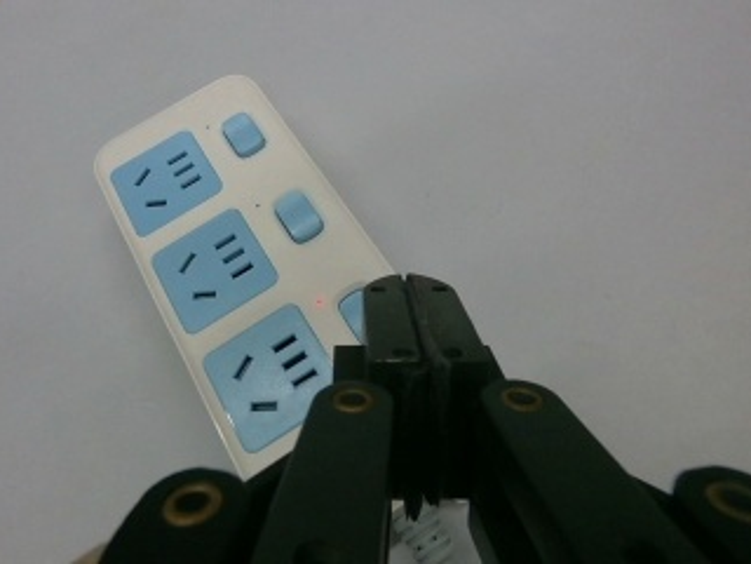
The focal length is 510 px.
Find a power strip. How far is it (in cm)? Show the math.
Position in the image: (254, 252)
Opposite edges: (163, 312), (355, 218)
Size in the image = sqrt((355 - 163)^2 + (312 - 218)^2) = 214 px
Real size ≈ 7.0 cm
Depth = focal length * real size / size in the image = 510 * 7.0 / 214 = 16.7 cm
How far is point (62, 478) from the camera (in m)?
0.178
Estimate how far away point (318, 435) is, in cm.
6.4
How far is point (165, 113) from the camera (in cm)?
19.8
